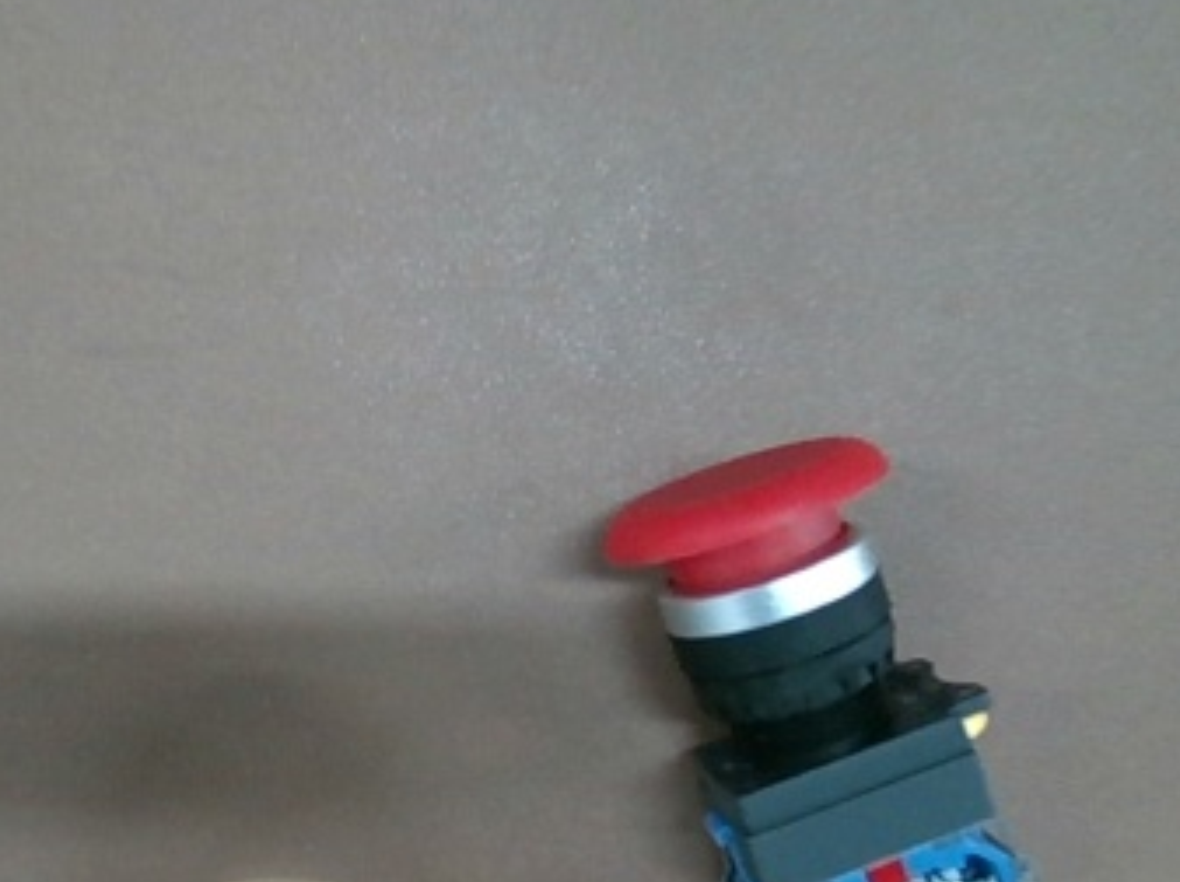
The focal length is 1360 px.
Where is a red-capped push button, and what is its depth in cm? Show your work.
Location: (744, 523)
Opposite edges: (619, 564), (885, 475)
Apparent size = √((885 - 619)² + (564 - 475)²) = 280 px
Physical size ≈ 3.5 cm
Distance from the camera = focal length × physical size / apparent size = 1360 × 3.5 / 280 = 17.0 cm
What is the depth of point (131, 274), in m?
0.194
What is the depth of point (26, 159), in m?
0.191
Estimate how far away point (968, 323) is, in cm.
19.6
